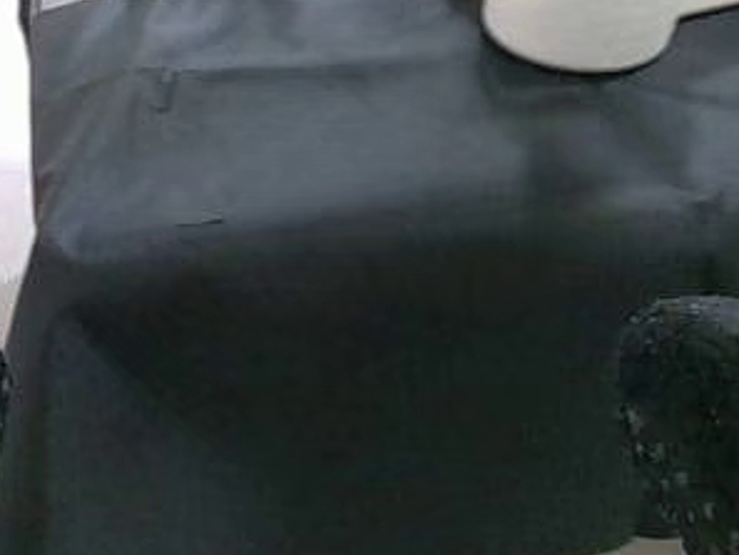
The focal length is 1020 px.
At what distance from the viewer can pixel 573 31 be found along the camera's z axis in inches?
11.38

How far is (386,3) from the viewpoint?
0.33 m

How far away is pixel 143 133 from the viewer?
0.886 feet

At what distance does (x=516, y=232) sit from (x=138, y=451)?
113 mm

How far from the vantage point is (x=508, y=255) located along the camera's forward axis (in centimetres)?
25.7

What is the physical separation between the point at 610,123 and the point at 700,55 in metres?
0.04

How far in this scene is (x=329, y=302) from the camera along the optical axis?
256 mm

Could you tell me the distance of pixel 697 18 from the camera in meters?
0.32

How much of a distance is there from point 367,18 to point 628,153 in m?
0.10

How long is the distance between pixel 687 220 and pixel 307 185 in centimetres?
9.4

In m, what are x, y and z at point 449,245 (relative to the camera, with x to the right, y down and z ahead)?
(0.019, -0.008, 0.256)

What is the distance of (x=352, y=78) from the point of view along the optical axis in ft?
0.96

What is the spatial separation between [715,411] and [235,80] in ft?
0.73

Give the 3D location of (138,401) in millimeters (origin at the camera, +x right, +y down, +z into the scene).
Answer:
(-60, 33, 256)

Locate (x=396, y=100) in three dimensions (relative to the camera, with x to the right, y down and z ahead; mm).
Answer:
(7, -50, 285)

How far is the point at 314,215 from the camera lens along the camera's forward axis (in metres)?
0.26

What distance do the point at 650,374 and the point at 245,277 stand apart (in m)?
0.16

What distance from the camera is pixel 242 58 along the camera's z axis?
29.8 centimetres
